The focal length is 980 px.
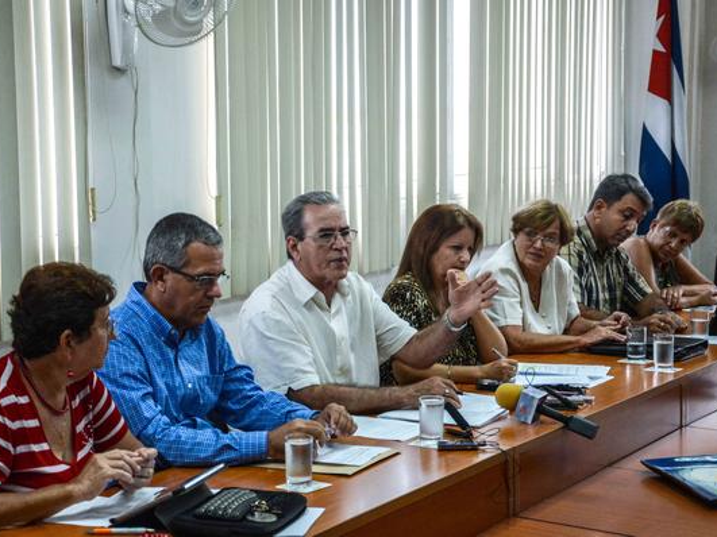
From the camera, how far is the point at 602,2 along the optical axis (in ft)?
22.2

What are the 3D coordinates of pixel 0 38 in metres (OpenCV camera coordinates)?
(-1.02, -0.66, 2.78)

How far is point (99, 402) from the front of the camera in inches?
81.0

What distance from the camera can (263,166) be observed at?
150 inches

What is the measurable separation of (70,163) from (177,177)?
1.61 ft

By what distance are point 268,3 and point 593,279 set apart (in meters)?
1.87

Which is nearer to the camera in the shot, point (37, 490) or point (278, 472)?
point (37, 490)

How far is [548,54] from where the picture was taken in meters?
6.03

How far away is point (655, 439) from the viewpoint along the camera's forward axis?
9.46 ft

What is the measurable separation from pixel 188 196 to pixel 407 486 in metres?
1.84

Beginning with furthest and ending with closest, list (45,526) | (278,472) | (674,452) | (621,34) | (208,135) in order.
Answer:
(621,34), (208,135), (674,452), (278,472), (45,526)

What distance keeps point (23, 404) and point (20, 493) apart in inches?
6.6

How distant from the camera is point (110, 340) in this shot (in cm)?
199

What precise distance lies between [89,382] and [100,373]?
0.14 metres

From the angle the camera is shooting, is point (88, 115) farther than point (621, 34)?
No

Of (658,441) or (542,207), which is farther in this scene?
(542,207)

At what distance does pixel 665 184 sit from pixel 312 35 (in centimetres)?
418

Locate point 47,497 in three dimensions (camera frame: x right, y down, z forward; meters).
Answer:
(-0.55, 0.40, 1.71)

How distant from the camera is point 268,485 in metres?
2.00

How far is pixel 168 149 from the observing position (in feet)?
11.1

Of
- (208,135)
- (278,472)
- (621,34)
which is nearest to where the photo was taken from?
(278,472)

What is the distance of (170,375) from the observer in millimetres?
2307

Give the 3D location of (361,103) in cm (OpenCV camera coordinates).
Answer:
(1, -74, 435)
